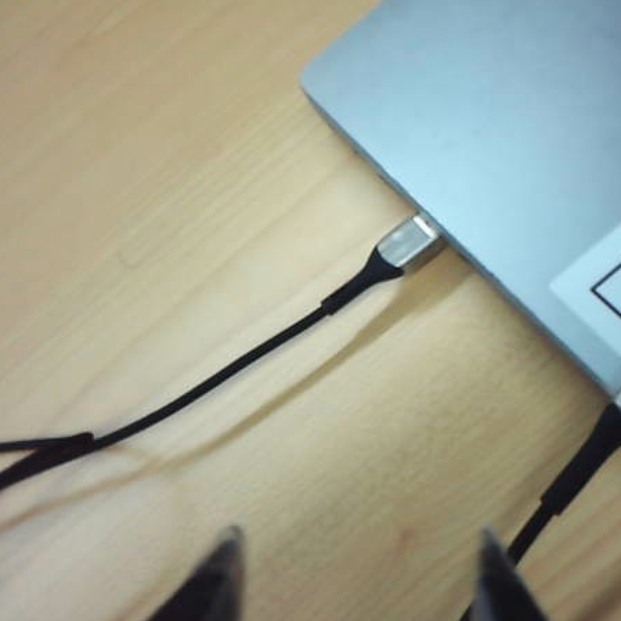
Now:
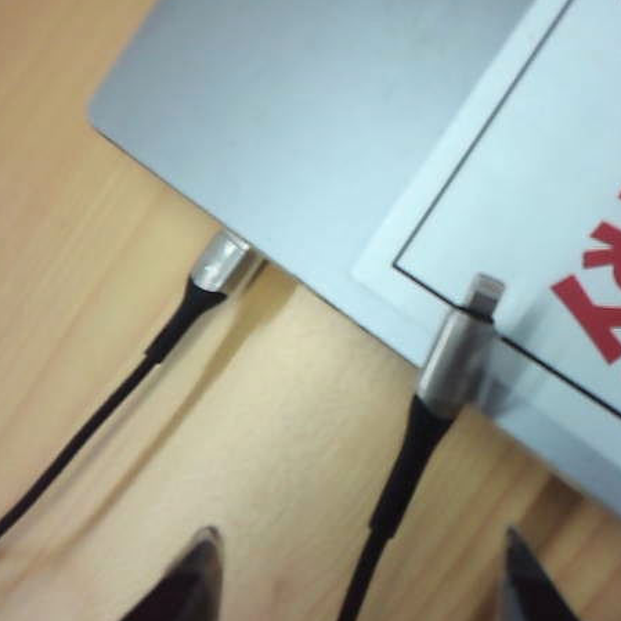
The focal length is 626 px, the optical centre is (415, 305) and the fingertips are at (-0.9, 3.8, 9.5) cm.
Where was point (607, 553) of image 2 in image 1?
out of view
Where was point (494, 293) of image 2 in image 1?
out of view
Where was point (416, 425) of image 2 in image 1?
[605, 430]
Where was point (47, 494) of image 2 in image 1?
[184, 409]
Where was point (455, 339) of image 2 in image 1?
out of view
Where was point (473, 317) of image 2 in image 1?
out of view
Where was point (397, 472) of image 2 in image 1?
[577, 463]
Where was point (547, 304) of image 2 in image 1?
out of view
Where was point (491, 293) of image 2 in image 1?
out of view
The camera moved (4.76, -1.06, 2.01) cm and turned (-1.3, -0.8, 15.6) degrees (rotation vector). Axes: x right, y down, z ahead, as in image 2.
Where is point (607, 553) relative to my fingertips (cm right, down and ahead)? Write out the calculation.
Same point in image 1: out of view, so can't triangulate
Depth ≈ 11.9 cm
Right of the camera = (x - centre x) * depth / focal length = (607 - 415) * 11.9 / 626 = 3.6 cm
Down from the camera = (y - centre y) * depth / focal length = (553 - 305) * 11.9 / 626 = 4.7 cm
From the fingertips = (right, down, depth) - fingertips = (3.6, 4.7, 11.9) - (-0.9, 3.8, 9.5) = (4.5, 0.9, 2.4) cm
If I closed now, would that point be between the fingertips? no
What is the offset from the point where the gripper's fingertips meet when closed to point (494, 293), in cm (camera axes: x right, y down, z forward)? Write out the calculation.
Same point in image 1: out of view, so can't triangulate
Depth ≈ 11.6 cm
Right of the camera = (x - centre x) * depth / focal length = (494 - 415) * 11.6 / 626 = 1.5 cm
Down from the camera = (y - centre y) * depth / focal length = (293 - 305) * 11.6 / 626 = -0.2 cm
From the fingertips = (right, down, depth) - fingertips = (1.5, -0.2, 11.6) - (-0.9, 3.8, 9.5) = (2.4, -4.0, 2.1) cm
If I closed now, would that point be between the fingertips? no
